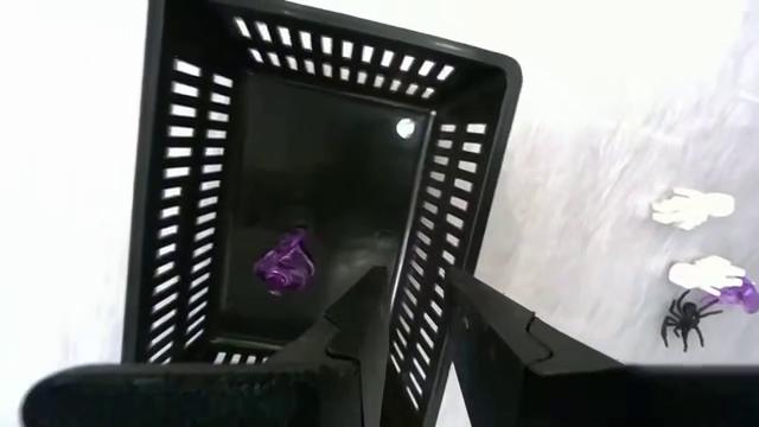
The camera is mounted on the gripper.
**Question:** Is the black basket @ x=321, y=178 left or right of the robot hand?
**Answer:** left

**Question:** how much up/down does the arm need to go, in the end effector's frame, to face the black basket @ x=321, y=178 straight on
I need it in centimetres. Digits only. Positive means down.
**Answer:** -1.3

